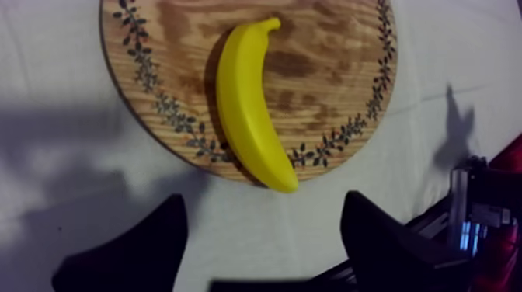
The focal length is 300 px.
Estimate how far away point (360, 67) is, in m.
0.314
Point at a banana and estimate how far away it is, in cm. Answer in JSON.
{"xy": [254, 142], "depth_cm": 22.4}
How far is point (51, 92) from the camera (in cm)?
20.0
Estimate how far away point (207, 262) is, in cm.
26.1
